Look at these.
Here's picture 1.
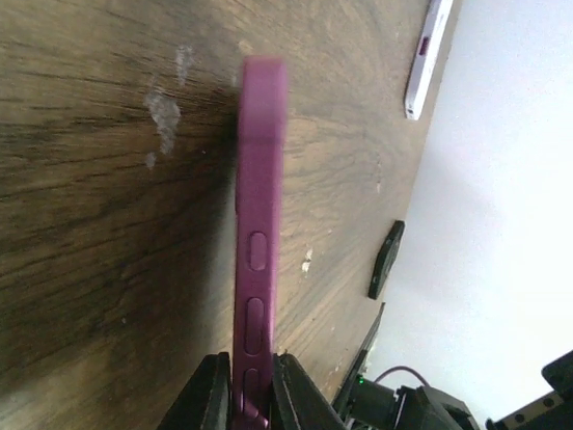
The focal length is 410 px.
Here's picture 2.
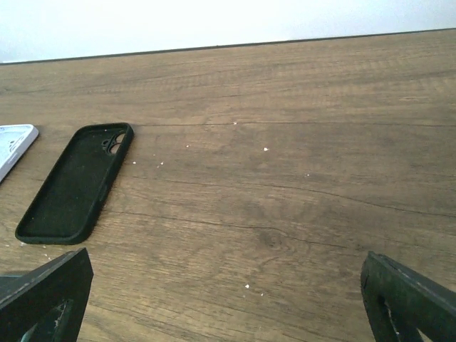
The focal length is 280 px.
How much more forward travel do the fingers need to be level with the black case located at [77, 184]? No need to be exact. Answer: 19 centimeters
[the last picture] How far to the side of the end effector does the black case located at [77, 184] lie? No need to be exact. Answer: 16 centimeters left
